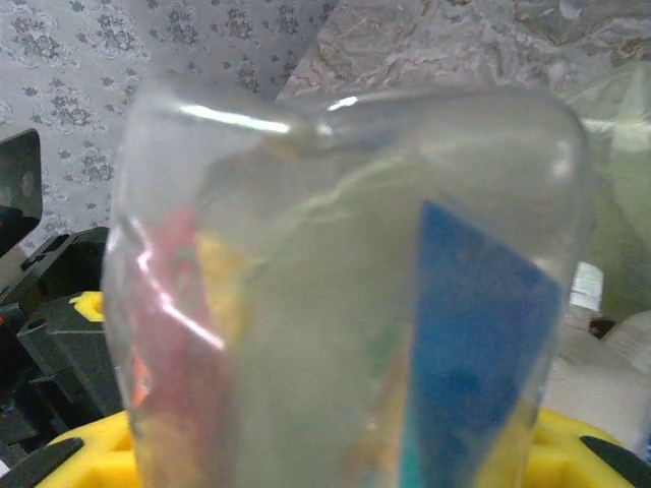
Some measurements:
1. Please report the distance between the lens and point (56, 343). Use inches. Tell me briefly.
Seen from the camera, point (56, 343) lies at a depth of 5 inches.
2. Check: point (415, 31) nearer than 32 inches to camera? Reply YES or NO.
YES
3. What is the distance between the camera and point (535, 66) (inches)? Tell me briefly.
In camera coordinates, point (535, 66) has a depth of 17 inches.
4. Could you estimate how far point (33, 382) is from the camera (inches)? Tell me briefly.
Point (33, 382) has a depth from the camera of 6 inches.
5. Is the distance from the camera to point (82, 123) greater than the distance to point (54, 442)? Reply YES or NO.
YES
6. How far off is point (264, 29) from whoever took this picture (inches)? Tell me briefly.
Point (264, 29) is at a depth of 24 inches.
